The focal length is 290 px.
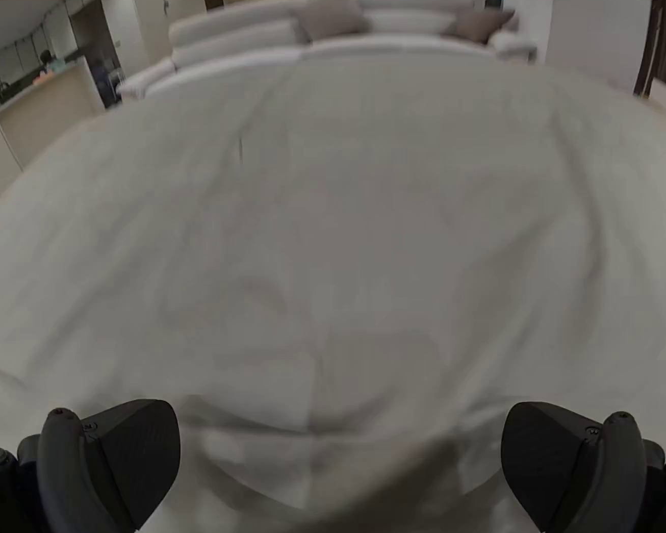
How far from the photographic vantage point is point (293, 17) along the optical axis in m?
1.172

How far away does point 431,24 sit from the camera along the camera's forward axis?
3.568 ft

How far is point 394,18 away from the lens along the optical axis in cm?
110.0

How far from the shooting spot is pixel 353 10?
1.100 metres

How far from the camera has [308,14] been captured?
1.139 m

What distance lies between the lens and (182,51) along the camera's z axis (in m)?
1.283

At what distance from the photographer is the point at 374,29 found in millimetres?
1166
